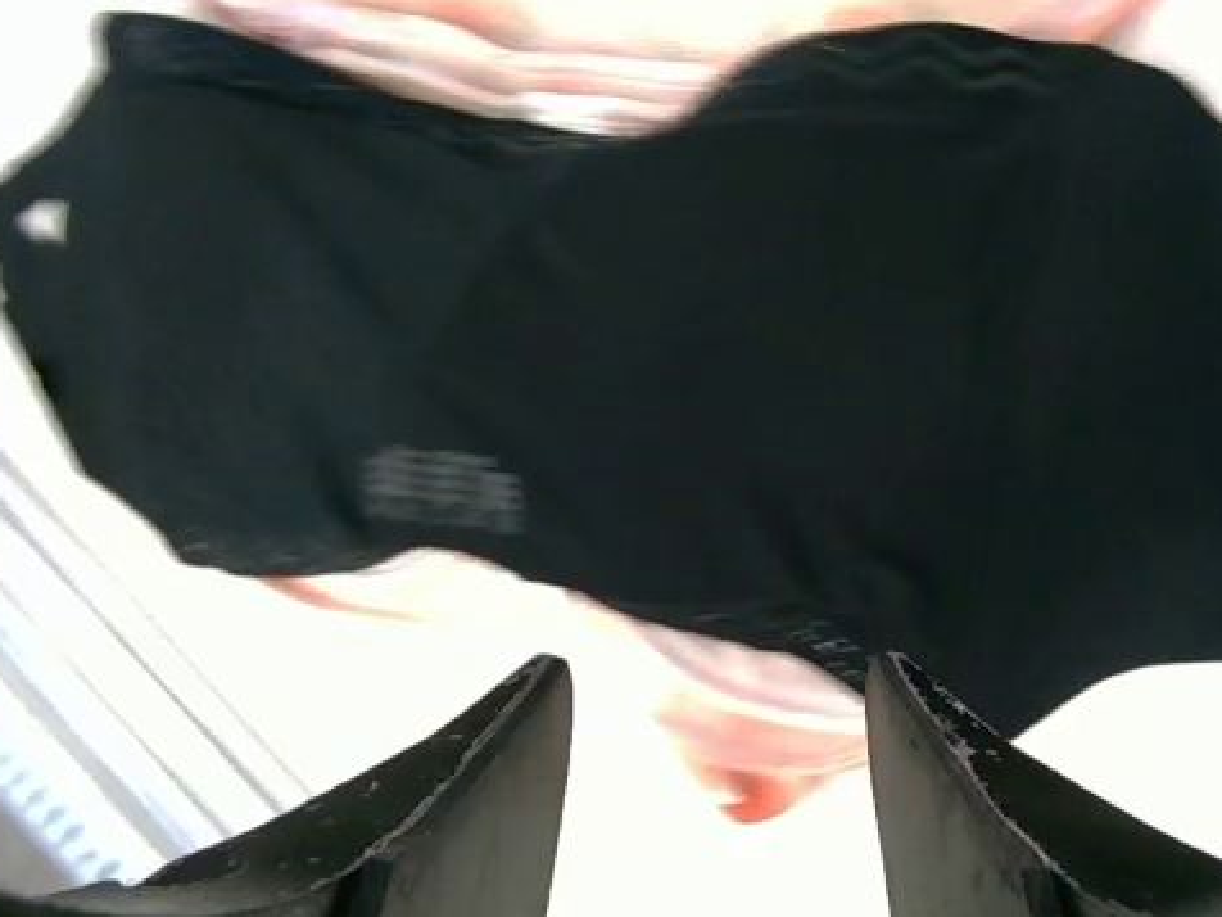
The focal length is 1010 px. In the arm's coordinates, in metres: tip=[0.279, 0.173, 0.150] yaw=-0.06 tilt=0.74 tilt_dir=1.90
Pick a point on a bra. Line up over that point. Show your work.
Bra: pixel (768, 350)
Where the gripper would land: (867, 535)
Offset right in the image ~ -0.025 m
Offset up in the image ~ 0.046 m
Image right, in the arm's axes = (cos(yaw), sin(yaw)) = (cos(-0.06), sin(-0.06)) = (0.998, -0.060)
Image up, in the arm's axes = (-sin(yaw), cos(yaw)) = (0.060, 0.998)
Move = offset right * image right + offset up * image up = -0.025 * (0.998, -0.060) + 0.046 * (0.060, 0.998) = (-0.022, 0.047) m
New position = tip + move = (0.279, 0.173) + (-0.022, 0.047) = (0.257, 0.220) m
Length of the move = sqrt((-0.022)**2 + 0.047**2) = 0.052 m
Lined up before moving (within 0.02 m)? 0.052 >= 0.02, so no
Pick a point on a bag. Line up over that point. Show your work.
Bag: pixel (768, 748)
Where the gripper would land: (867, 535)
Offset right in the image ~ -0.033 m
Offset up in the image ~ -0.072 m
Image right, in the arm's axes = (cos(yaw), sin(yaw)) = (cos(-0.06), sin(-0.06)) = (0.998, -0.060)
Image up, in the arm's axes = (-sin(yaw), cos(yaw)) = (0.060, 0.998)
Move = offset right * image right + offset up * image up = -0.033 * (0.998, -0.060) + (-0.072) * (0.060, 0.998) = (-0.037, -0.070) m
New position = tip + move = (0.279, 0.173) + (-0.037, -0.070) = (0.242, 0.103) m
Length of the move = sqrt((-0.037)**2 + (-0.070)**2) = 0.079 m
Lined up before moving (within 0.02 m)? 0.079 >= 0.02, so no
